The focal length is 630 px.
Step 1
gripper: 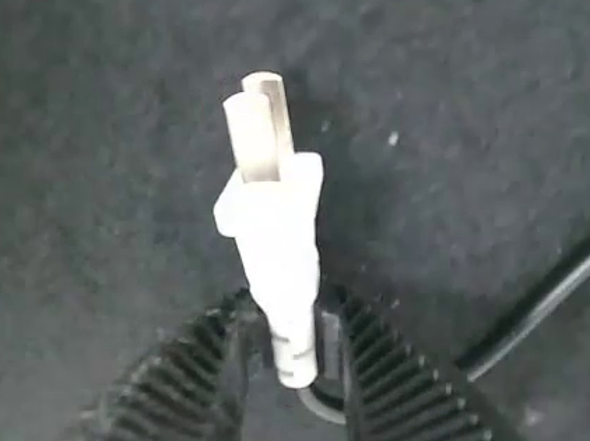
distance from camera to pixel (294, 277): 11.1 cm.
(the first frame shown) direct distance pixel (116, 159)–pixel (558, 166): 7.6 cm.
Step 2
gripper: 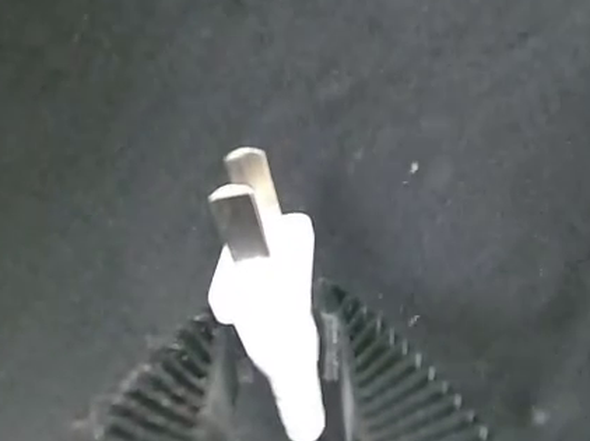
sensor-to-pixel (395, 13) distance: 11.8 cm.
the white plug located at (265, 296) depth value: 11.0 cm.
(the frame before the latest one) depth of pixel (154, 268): 12.3 cm.
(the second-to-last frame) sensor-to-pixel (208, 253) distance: 12.0 cm.
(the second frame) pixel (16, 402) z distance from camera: 13.8 cm.
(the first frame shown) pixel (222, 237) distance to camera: 11.8 cm.
